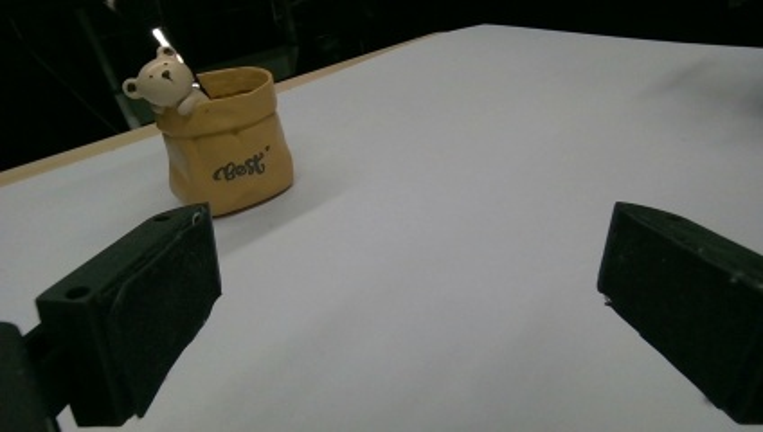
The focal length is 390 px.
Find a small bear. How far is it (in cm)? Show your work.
Position in the image: (162, 85)
Edges: (151, 106), (188, 69)
Size in the image = sqrt((188 - 151)^2 + (106 - 69)^2) = 52 px
Actual size ≈ 2.9 cm
Depth = focal length * actual size / size in the image = 390 * 2.9 / 52 = 21.8 cm
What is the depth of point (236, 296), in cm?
19.8
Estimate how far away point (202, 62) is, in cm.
168.1
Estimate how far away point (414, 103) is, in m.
0.39
